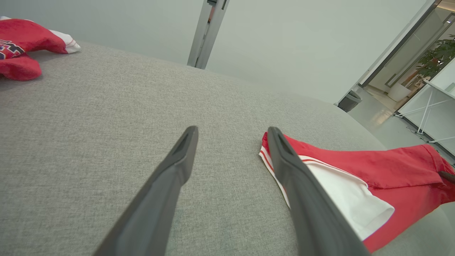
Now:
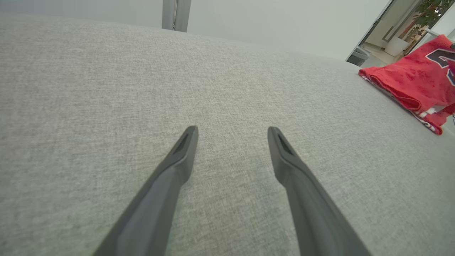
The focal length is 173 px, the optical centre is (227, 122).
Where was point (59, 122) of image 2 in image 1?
[152, 120]
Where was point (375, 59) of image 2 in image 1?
[376, 103]
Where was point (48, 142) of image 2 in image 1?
[149, 127]
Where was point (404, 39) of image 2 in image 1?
[407, 86]
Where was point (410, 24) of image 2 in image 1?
[412, 73]
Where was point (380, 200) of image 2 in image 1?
hidden
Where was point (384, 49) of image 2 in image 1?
[386, 93]
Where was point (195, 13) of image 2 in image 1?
[215, 51]
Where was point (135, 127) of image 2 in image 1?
[184, 127]
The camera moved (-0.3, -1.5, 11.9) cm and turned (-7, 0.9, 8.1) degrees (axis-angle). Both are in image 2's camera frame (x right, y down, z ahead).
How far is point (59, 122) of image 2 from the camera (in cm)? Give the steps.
Same point in image 1: (152, 120)
Lens distortion: too large to triangulate
Depth ≈ 9.5 cm
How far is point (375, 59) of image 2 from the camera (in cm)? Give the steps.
Same point in image 1: (376, 103)
Lens distortion: too large to triangulate
Depth ≈ 293.2 cm
